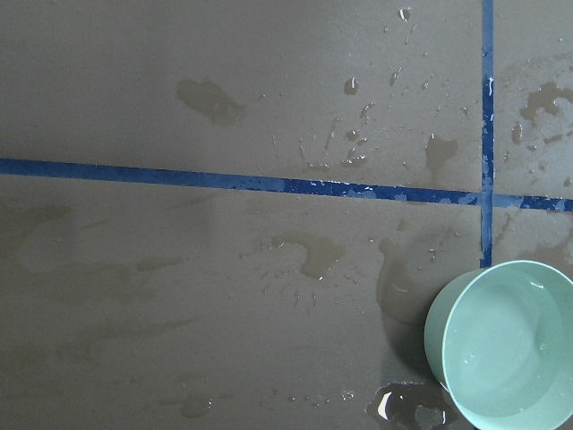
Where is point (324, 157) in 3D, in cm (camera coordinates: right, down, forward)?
(2.7, -4.4, 30.2)

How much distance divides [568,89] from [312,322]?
288 millimetres

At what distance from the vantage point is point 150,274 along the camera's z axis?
275 mm

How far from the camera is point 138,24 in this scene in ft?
0.915

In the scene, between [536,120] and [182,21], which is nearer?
[182,21]

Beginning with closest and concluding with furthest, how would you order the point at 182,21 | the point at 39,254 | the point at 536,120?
the point at 39,254, the point at 182,21, the point at 536,120

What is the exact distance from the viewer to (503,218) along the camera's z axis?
1.081 ft

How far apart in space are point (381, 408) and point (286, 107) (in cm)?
23.0

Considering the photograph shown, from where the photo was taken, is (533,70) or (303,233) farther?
(533,70)

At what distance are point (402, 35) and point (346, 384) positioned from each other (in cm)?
26.3

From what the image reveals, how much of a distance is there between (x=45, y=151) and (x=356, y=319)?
238 mm

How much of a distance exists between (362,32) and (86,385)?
31.0 cm

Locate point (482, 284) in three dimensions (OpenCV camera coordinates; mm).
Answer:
(146, 50, 311)

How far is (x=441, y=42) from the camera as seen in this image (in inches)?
12.73

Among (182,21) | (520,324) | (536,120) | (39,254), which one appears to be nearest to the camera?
(39,254)

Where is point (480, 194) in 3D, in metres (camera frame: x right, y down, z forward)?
(0.151, -0.018, 0.326)

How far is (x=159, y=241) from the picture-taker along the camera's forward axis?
0.910ft

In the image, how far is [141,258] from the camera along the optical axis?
0.901 feet

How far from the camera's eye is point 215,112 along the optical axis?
28.7 centimetres

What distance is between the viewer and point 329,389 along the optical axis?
11.69 inches

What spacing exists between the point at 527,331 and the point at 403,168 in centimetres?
15.7

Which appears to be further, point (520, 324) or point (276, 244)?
point (520, 324)

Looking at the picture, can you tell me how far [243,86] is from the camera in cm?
29.2
